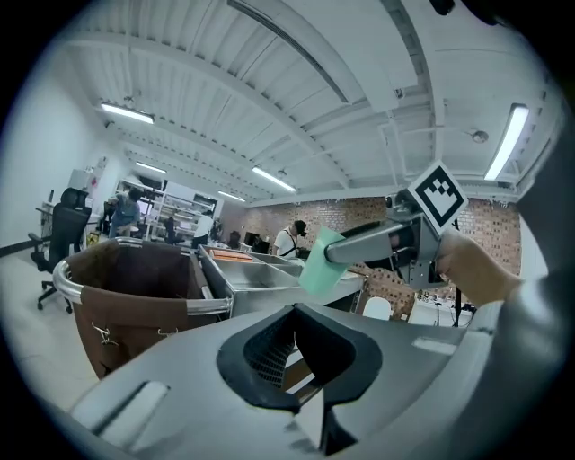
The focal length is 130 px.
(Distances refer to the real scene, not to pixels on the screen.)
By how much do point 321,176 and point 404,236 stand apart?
3.133 metres

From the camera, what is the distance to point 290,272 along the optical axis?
1.923ft

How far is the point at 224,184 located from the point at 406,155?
15.815 feet

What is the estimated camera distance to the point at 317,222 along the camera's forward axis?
3210 mm

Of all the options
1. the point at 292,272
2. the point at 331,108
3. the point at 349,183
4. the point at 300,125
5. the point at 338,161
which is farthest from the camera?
the point at 349,183

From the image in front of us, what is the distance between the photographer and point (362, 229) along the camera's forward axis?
0.216 m

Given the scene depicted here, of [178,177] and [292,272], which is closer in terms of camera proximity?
[292,272]

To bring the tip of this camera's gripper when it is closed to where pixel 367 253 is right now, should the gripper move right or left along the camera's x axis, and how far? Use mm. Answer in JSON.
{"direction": "right", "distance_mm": 79}

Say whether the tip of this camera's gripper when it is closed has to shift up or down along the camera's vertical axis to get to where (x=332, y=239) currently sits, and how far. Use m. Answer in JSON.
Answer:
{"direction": "up", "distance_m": 0.042}

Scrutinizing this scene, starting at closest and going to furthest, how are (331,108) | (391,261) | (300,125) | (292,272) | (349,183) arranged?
(391,261)
(292,272)
(331,108)
(300,125)
(349,183)

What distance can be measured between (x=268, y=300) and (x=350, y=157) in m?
2.609

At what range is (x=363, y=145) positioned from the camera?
1.736 metres

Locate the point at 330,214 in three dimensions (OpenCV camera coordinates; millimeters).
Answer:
(937, -371, 3026)

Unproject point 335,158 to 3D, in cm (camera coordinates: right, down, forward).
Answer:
(85.5, -133.2, 226.8)

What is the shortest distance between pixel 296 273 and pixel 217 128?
2.837 m

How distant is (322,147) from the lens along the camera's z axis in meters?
2.072

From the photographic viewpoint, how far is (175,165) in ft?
11.056

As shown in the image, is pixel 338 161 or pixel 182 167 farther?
pixel 182 167

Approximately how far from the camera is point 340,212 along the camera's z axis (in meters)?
2.860

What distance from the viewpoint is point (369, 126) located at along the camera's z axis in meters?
1.375

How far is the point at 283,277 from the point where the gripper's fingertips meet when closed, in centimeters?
32.4

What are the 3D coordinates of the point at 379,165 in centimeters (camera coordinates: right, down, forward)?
(160.6, -115.4, 202.3)

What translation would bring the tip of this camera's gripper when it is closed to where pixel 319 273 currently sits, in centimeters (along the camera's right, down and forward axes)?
(3.2, 0.4, 6.3)

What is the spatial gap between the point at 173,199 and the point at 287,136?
4058 millimetres

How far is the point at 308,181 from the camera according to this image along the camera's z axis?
3273 millimetres

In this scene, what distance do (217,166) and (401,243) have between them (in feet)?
14.567

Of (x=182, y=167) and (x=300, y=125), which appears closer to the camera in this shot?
(x=300, y=125)
